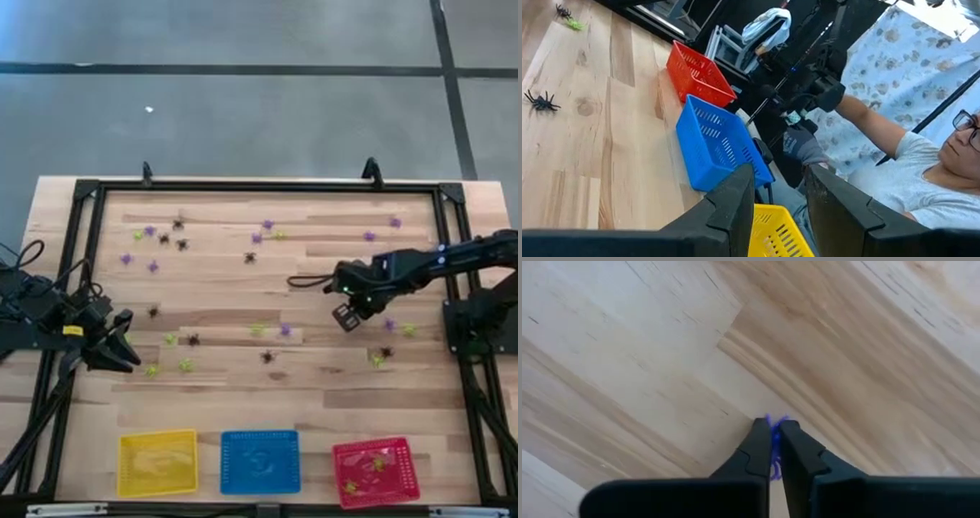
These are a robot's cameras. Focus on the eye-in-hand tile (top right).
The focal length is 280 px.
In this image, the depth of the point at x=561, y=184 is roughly 25.2 cm.
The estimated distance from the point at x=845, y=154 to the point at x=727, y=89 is 165.2 cm.
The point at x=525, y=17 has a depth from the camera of 40.5 cm.
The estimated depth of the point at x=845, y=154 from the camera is 203.8 cm.
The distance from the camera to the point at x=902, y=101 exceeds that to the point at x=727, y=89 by 97.9 cm.
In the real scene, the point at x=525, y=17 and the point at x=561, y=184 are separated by 30.5 cm, point to point.
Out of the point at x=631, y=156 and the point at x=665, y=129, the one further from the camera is the point at x=665, y=129.
